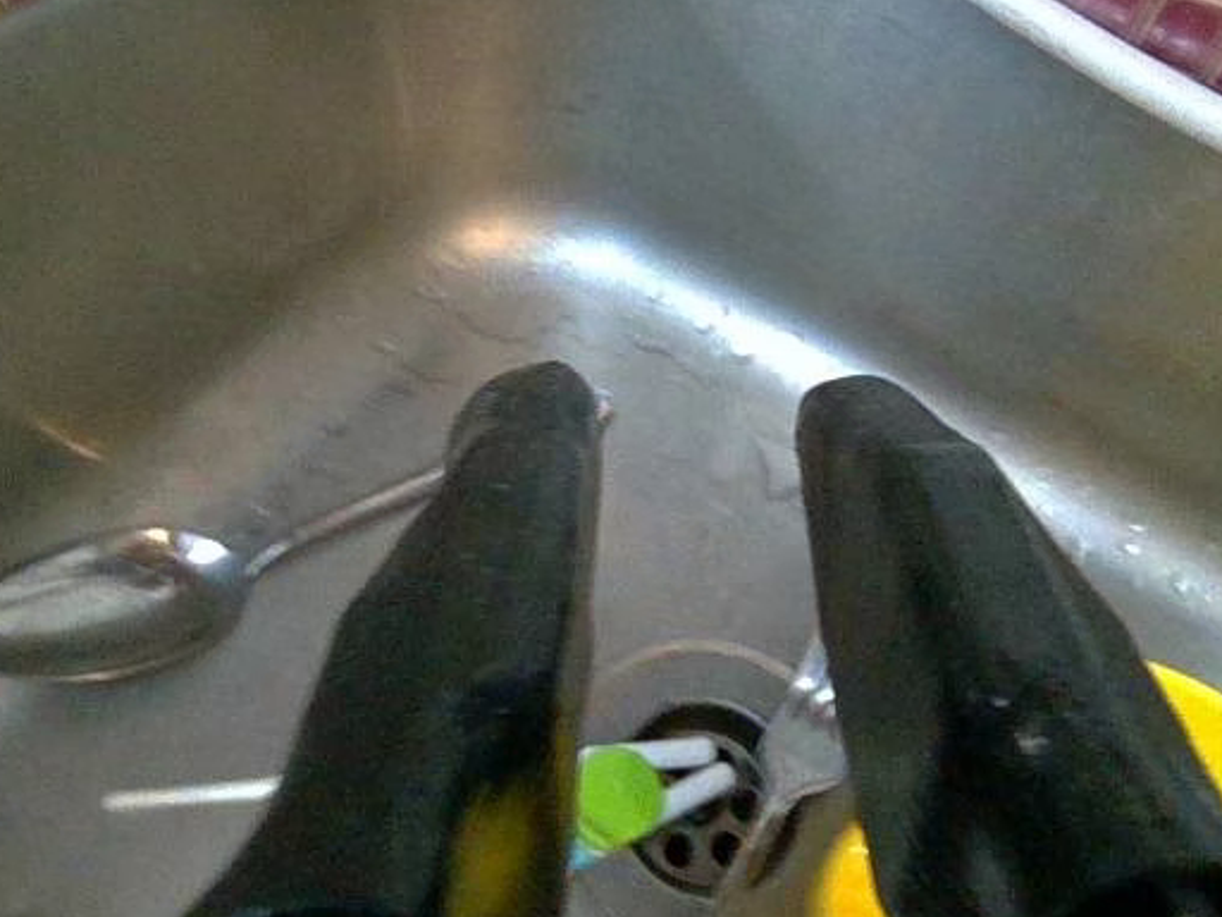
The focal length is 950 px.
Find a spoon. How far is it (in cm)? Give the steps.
Position in the image: (132, 593)
Endpoints: (192, 531), (215, 644)
Size in the image = √((215 − 192)² + (644 − 531)²) = 115 px
True size ≈ 3.3 cm
Distance from the camera = focal length × true size / size in the image = 950 × 3.3 / 115 = 27.3 cm
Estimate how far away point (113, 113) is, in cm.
21.4
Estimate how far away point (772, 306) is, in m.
0.313
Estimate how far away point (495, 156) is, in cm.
30.4
